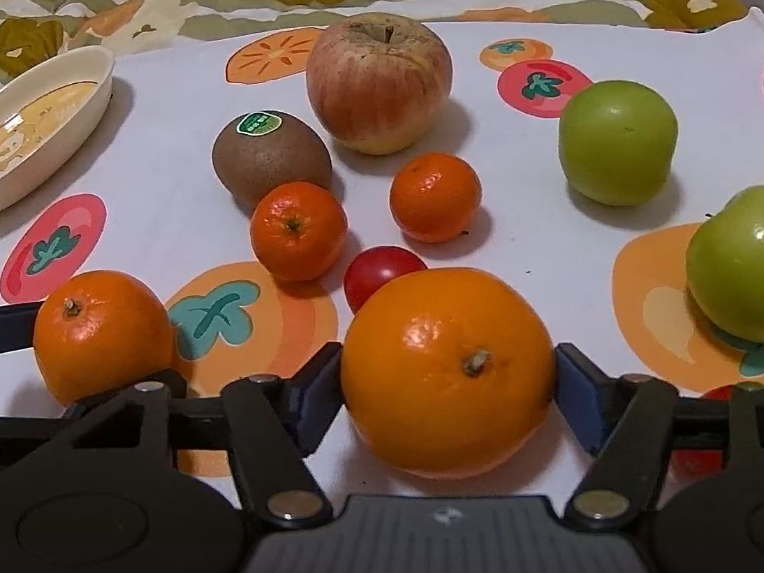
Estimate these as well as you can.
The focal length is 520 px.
Does the red apple at [378, 84] have a width above 29 millimeters? Yes or no? Yes.
In the wrist camera's frame, what's the left/right, up/down and forward/back translation from the stickered kiwi at [272, 161] to the red apple at [378, 84]? Right: 46 millimeters, then up: 33 millimeters, then forward: 2 millimeters.
